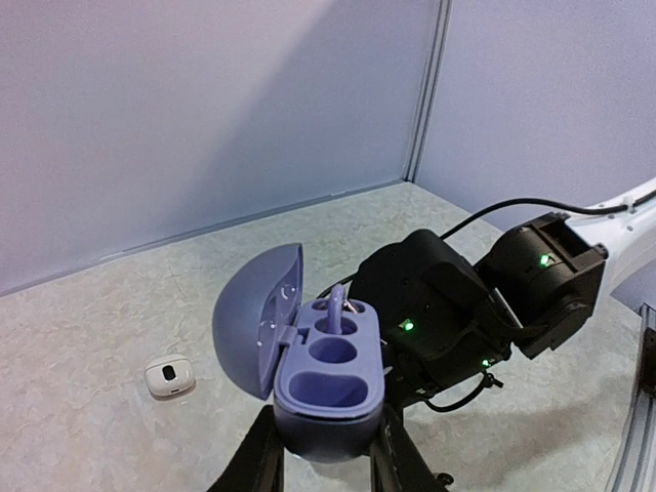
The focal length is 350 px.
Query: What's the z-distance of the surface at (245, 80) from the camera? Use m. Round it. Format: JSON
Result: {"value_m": 0.54}
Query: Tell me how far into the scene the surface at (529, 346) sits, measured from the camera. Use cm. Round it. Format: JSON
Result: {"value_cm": 19}
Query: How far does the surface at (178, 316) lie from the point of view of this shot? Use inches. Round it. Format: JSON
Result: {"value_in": 17}
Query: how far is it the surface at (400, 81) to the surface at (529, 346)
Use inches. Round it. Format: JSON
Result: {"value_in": 30}
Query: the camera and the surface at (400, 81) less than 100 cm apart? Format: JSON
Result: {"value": true}
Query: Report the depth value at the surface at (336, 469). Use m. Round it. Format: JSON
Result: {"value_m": 0.28}
